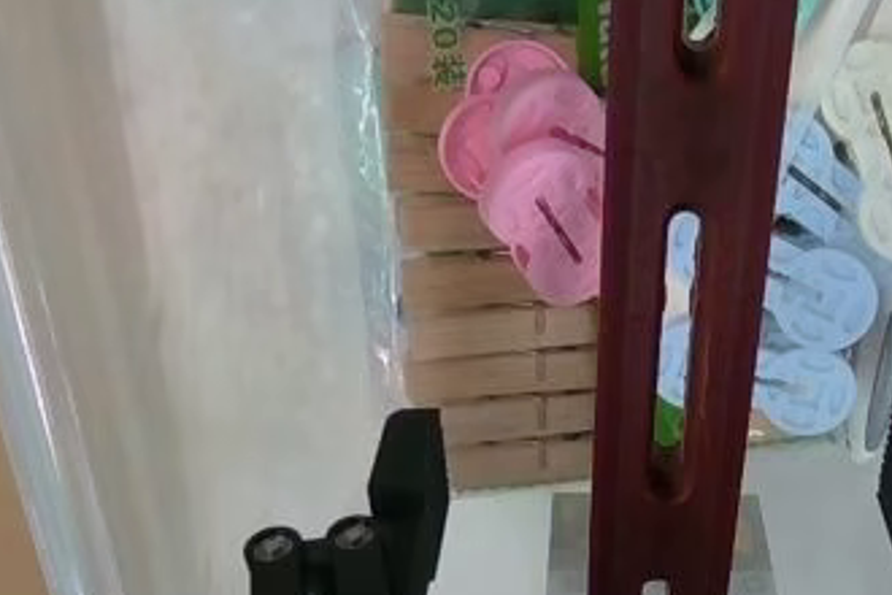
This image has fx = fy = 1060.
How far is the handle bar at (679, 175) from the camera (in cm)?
13.1
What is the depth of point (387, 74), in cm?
26.2
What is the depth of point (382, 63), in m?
0.262
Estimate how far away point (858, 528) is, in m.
0.339
